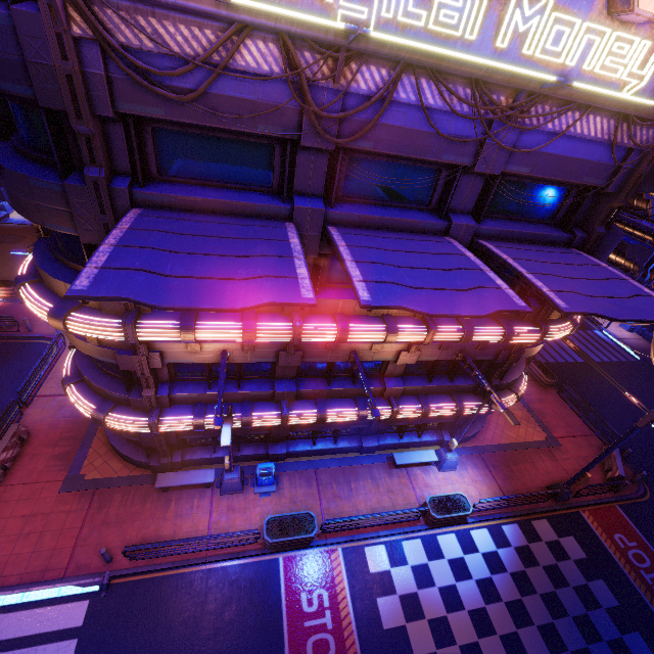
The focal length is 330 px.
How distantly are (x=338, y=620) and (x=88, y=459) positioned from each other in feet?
43.1

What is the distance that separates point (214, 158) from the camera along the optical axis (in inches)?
343

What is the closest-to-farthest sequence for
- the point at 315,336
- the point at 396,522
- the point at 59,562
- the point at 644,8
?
the point at 644,8 < the point at 315,336 < the point at 59,562 < the point at 396,522

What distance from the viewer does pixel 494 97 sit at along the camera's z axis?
8133 mm

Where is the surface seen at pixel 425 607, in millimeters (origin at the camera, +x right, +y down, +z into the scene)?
(4012, 11413, 13305)

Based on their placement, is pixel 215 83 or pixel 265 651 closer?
pixel 215 83

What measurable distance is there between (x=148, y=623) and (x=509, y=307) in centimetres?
1576

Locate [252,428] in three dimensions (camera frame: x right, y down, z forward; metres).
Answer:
(-3.42, 4.70, 15.11)

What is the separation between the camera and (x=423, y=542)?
15250mm

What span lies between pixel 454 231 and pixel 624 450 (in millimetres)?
22457

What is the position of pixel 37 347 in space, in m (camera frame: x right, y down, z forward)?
(-18.20, 1.32, 20.55)

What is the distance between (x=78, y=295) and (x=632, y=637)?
75.6 ft

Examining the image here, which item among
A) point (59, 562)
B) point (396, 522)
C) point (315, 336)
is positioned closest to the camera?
point (315, 336)

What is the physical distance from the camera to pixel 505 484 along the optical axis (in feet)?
59.3

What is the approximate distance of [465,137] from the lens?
8.85m

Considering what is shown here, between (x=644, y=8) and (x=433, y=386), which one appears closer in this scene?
(x=644, y=8)

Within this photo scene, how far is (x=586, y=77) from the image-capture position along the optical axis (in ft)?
24.6

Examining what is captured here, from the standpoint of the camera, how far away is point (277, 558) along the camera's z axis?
13812 mm

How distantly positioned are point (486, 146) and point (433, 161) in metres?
1.40

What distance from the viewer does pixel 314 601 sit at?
12883 millimetres

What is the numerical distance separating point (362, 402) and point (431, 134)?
10.6 m

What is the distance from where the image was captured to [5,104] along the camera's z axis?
9.55m

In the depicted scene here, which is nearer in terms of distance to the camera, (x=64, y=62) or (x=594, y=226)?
(x=64, y=62)
